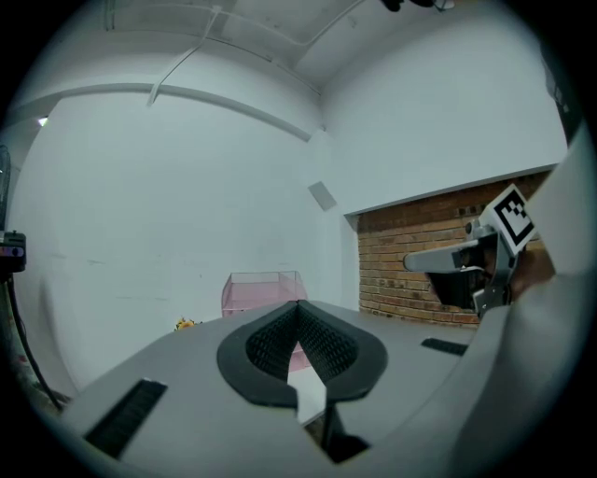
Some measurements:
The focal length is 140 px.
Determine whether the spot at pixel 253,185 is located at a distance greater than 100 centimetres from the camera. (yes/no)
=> No.
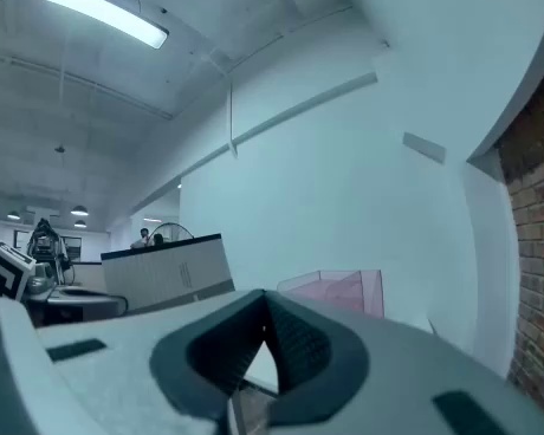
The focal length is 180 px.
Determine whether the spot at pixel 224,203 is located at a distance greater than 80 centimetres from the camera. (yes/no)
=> Yes.
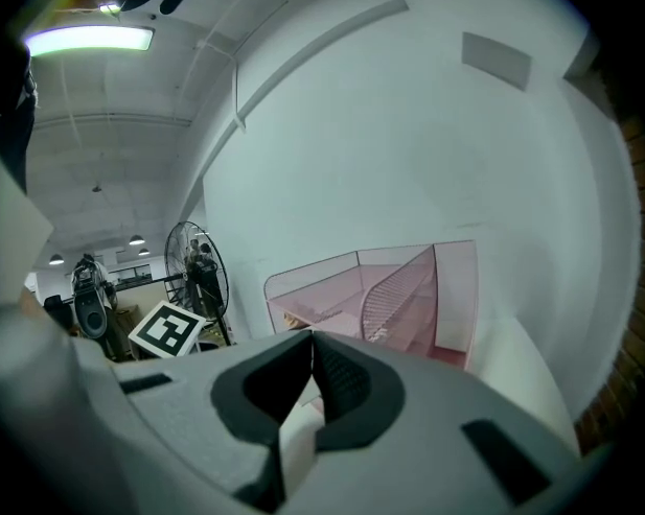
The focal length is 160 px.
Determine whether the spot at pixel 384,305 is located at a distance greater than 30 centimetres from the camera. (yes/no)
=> No.
